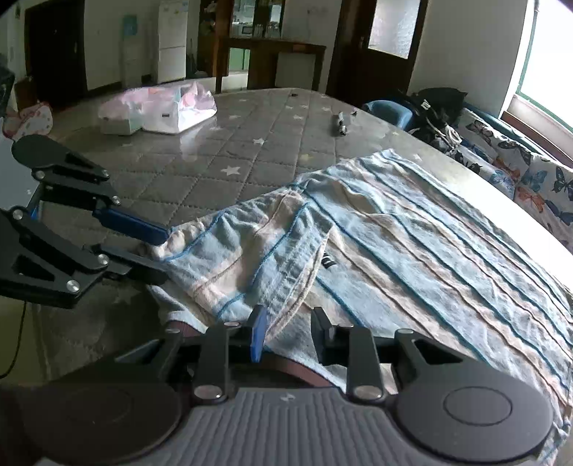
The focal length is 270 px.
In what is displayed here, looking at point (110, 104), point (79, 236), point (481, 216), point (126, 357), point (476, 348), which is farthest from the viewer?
point (110, 104)

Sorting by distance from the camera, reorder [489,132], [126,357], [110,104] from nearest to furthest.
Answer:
[126,357] < [110,104] < [489,132]

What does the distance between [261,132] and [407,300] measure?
1.125 feet

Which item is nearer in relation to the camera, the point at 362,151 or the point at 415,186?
the point at 415,186

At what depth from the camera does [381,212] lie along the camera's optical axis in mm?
295

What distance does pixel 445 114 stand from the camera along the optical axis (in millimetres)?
1491

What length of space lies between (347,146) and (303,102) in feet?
0.857

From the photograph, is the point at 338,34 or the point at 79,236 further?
the point at 338,34

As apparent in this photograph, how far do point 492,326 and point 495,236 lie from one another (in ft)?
0.536

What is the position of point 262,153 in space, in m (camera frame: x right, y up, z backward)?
(-0.033, 0.110, -0.364)

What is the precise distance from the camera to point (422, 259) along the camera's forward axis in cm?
24.5

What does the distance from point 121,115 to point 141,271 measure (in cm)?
35.5

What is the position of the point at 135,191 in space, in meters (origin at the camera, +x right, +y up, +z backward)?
(-0.171, 0.049, -0.272)

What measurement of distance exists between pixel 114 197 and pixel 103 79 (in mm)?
4830

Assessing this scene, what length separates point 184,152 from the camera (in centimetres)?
35.0

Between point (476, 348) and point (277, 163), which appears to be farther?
point (277, 163)

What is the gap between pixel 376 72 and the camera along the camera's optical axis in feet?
7.018

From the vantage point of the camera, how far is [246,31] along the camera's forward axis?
3.869 metres

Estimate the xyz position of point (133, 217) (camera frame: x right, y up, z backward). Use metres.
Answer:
(-0.109, 0.012, -0.171)

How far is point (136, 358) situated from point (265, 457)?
59 mm

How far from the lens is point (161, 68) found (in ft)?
10.853

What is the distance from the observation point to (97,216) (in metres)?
0.155

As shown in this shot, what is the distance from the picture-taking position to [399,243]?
0.259 meters
